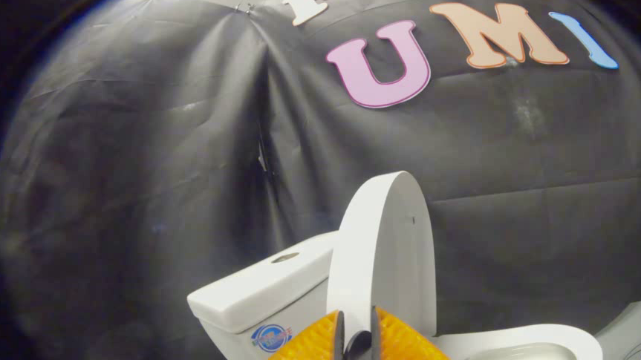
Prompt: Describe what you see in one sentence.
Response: A white toilet with its lid raised stands in front of a wrinkled black backdrop with colorful letters on it, and orange gripper fingers show at the bottom.

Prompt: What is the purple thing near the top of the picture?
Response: A letter U

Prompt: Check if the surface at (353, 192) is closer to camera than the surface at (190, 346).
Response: no

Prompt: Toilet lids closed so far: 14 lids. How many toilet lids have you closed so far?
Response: I have closed 14 lids so far.

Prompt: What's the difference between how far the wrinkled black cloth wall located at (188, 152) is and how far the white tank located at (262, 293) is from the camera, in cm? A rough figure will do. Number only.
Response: 35

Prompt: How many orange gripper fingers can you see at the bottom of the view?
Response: Two

